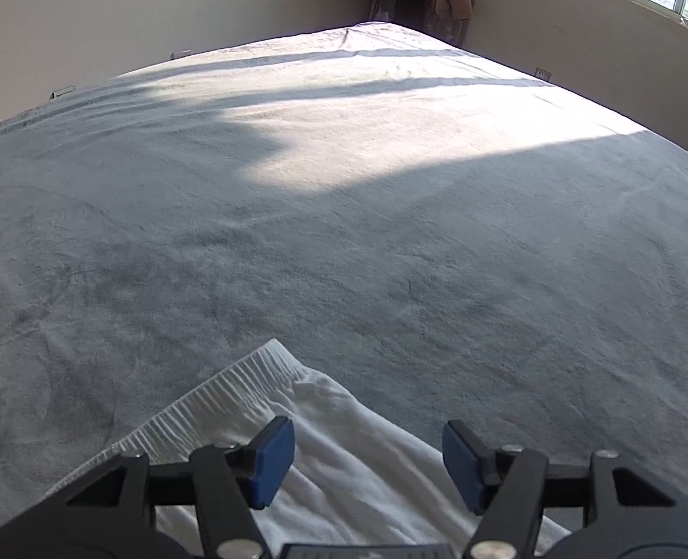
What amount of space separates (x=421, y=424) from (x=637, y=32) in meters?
2.379

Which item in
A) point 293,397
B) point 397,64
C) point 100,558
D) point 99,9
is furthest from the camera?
point 99,9

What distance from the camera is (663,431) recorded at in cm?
24.6

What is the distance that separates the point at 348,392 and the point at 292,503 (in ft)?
0.243

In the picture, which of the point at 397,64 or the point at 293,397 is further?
the point at 397,64

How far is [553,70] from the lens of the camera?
1.929 metres

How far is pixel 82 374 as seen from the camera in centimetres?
24.3

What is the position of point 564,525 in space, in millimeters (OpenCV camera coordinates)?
(112, 123, 173)

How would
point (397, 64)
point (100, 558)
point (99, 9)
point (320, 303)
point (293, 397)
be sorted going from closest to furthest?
point (100, 558) < point (293, 397) < point (320, 303) < point (397, 64) < point (99, 9)

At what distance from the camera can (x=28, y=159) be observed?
0.477 meters

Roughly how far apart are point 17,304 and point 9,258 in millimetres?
77

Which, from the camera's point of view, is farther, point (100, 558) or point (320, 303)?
point (320, 303)

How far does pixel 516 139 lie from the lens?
65.7cm

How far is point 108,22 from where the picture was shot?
1181 mm

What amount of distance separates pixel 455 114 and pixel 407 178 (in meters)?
0.306

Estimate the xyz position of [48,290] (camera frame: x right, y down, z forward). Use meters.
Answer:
(-0.245, 0.003, 0.299)

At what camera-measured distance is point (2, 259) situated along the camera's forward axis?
32.2cm

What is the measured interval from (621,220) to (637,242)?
0.158ft

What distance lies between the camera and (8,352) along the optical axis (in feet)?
0.808

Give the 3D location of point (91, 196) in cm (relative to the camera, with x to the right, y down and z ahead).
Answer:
(-27.5, -9.6, 40.8)

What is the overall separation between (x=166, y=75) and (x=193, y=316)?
2.239ft

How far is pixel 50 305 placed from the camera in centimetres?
28.7

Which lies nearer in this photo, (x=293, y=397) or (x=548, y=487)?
(x=548, y=487)
